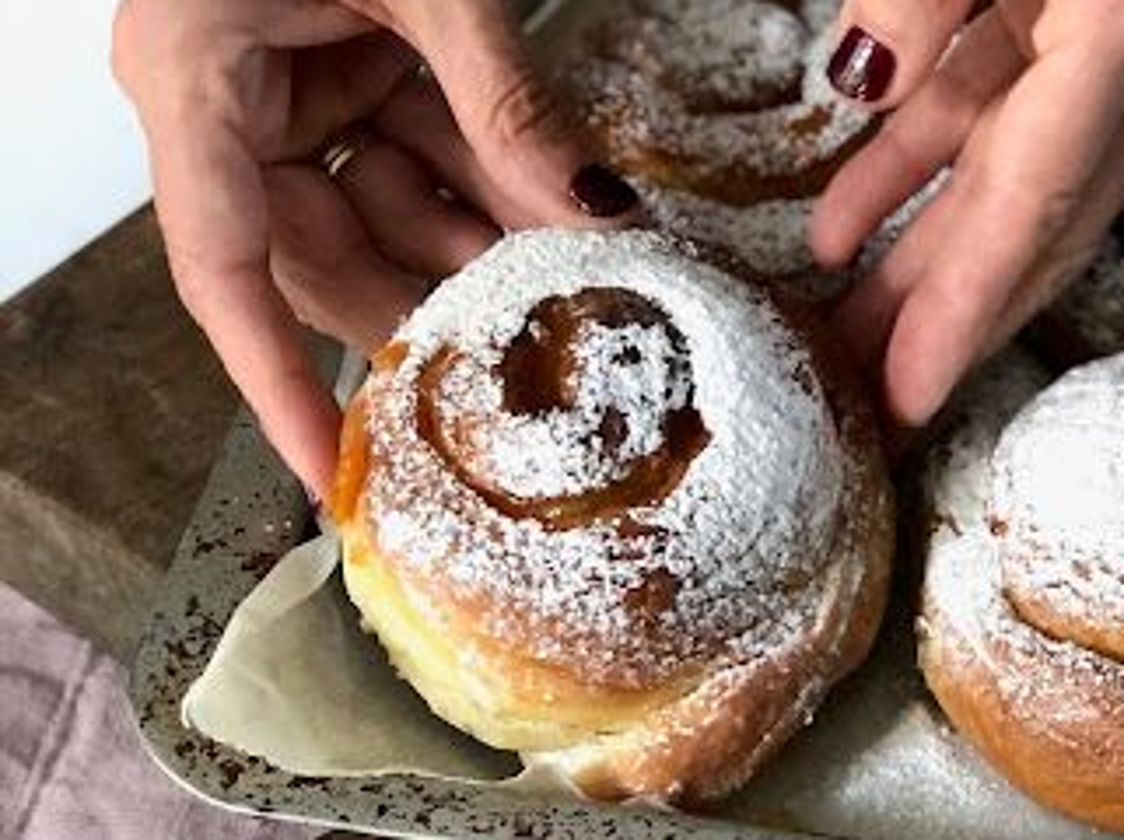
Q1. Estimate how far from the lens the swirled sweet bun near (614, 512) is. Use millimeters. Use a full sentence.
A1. Seen from the camera, the swirled sweet bun near (614, 512) lies at a depth of 630 millimeters.

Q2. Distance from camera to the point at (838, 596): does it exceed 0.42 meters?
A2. yep

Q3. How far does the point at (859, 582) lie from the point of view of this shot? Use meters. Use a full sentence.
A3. The range from the camera to the point at (859, 582) is 0.649 meters.

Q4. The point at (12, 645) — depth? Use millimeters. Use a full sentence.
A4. The depth of the point at (12, 645) is 693 millimeters.

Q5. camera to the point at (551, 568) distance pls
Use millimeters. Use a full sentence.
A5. The point at (551, 568) appears at a camera distance of 622 millimeters.

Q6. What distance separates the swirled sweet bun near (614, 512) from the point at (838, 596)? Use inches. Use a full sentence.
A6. The real-world distance between the swirled sweet bun near (614, 512) and the point at (838, 596) is approximately 1.7 inches.

